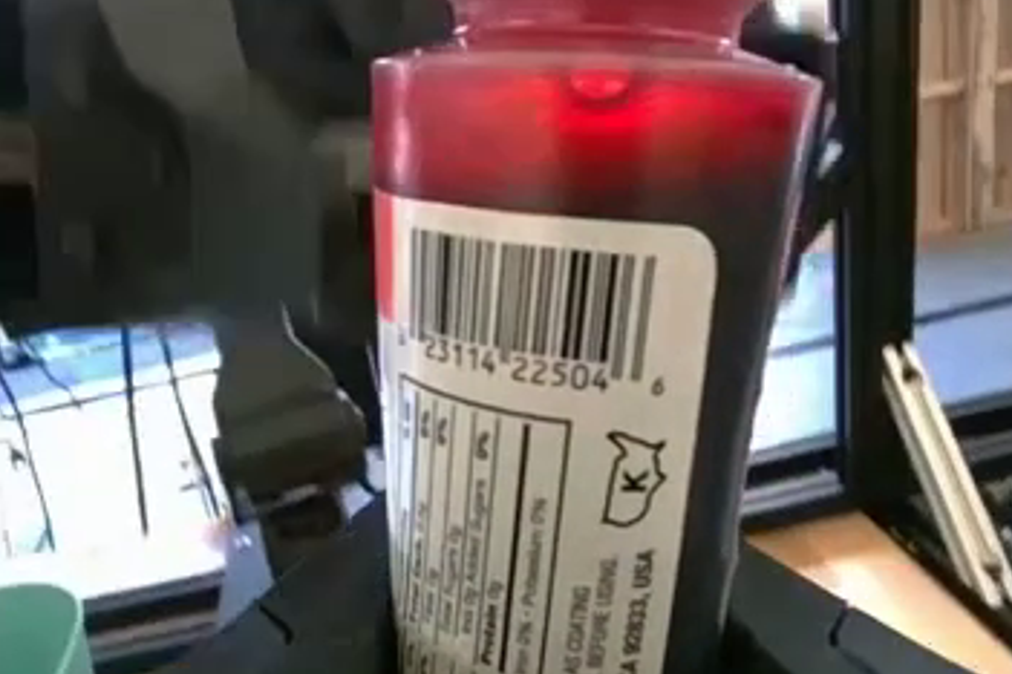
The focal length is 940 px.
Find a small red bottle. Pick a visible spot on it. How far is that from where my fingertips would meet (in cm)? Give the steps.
Where the fingertips would meet: at (516, 529), depth ≈ 11.0 cm
Small red bottle: at (589, 139), depth ≈ 5.9 cm
Ahead = object depth - fingertip depth = 5.9 - 11.0 = -5.1 cm
Right of the fingertips ≈ 0.0 cm
Down from the fingertips ≈ -3.4 cm
Straight-line distance = √(ahead² + right² + down²) = √((-5.1)² + 0.0² + (-3.4)²) = 6.1 cm
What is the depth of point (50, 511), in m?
2.339
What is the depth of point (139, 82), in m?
0.137
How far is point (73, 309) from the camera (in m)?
0.152
